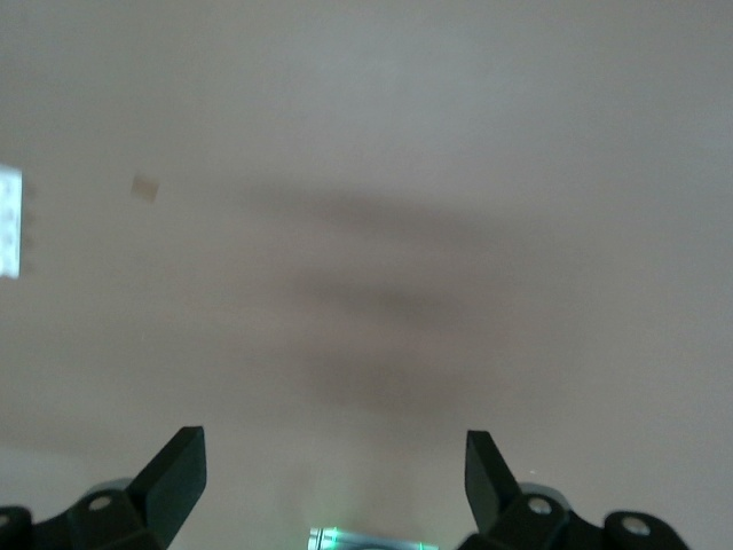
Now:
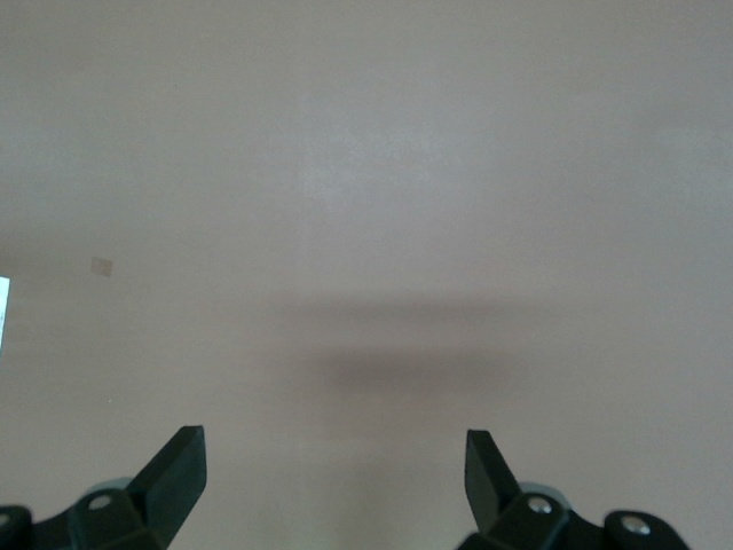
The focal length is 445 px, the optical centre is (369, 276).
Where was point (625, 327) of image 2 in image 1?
[713, 340]
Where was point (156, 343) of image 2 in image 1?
[199, 285]
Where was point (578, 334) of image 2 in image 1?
[661, 340]
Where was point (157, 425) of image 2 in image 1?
[192, 370]
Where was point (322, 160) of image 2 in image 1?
[423, 104]
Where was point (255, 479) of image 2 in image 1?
[291, 436]
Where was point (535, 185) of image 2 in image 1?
[663, 173]
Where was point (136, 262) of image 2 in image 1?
[185, 192]
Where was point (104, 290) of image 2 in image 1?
[144, 218]
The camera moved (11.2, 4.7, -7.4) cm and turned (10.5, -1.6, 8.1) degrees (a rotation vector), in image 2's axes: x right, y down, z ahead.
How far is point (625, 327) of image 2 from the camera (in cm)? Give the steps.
Same point in image 1: (713, 340)
Lens distortion: small
Without the rotation = (713, 340) rotated by (-10.5, 1.6, -8.1) degrees = (758, 375)
Disparity in x = 758 − 625 = 133 px
Pixels from centre = 758 − 369 = 389 px
Depth = (focal length × move right − pixels from centre × move ahead) / disparity = (445 × 11.2 − 389 × (-7.4)) / 133 = (4984 − (-2878.6)) / 133 = 7862.6 / 133 = 59.1 cm
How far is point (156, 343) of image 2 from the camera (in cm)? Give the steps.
Same point in image 1: (199, 285)
Lens distortion: small
Without the rotation = (199, 285) rotated by (-10.5, 1.6, -8.1) degrees = (218, 391)
Disparity in x = 218 − 156 = 62 px
Pixels from centre = 218 − 369 = -151 px
Depth = (focal length × move right − pixels from centre × move ahead) / disparity = (445 × 11.2 − (-151) × (-7.4)) / 62 = (4984 − 1117.4) / 62 = 3866.6 / 62 = 62.4 cm
